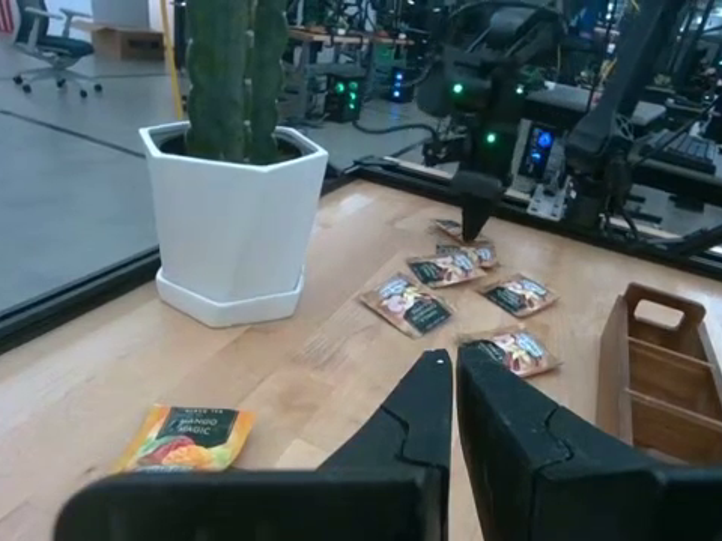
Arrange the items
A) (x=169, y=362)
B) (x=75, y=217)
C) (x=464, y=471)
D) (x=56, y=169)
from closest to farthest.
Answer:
(x=464, y=471) < (x=169, y=362) < (x=75, y=217) < (x=56, y=169)

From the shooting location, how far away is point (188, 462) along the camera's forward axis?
27.6 centimetres

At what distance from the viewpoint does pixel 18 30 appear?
3878mm

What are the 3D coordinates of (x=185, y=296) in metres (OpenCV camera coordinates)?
(-0.139, 0.021, 0.401)

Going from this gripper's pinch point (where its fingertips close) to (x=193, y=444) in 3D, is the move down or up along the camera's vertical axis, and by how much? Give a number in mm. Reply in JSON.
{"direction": "down", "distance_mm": 80}

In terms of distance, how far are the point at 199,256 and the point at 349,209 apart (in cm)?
32.7

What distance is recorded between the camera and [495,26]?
52.9 cm

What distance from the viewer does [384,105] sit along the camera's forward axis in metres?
4.04

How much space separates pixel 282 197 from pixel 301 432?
0.549 feet

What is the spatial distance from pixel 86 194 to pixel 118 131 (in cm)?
114.2

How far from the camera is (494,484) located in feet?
0.25

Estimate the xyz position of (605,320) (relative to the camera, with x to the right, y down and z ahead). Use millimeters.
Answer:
(260, 54, 495)

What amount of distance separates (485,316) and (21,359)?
1.227ft

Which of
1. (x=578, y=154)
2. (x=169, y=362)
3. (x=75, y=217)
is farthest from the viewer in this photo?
(x=75, y=217)

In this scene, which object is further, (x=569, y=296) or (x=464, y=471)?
(x=569, y=296)

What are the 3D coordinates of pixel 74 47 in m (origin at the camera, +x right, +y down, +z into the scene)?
(-2.185, -1.713, 3.926)

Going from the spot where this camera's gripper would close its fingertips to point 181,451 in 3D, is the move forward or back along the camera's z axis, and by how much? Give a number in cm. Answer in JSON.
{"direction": "forward", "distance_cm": 17.5}

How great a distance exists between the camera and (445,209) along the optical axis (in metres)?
0.73

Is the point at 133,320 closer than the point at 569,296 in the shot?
Yes

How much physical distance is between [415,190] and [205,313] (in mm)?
471

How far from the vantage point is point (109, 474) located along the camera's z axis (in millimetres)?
275

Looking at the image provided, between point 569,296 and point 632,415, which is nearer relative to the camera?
point 632,415

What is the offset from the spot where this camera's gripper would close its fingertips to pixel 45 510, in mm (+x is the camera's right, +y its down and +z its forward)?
(-176, 99, 146)

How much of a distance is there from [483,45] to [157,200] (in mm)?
395

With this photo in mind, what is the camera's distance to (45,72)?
387.7 centimetres

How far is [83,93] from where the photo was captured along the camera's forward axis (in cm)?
410.1

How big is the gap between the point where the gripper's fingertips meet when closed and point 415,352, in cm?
30.5
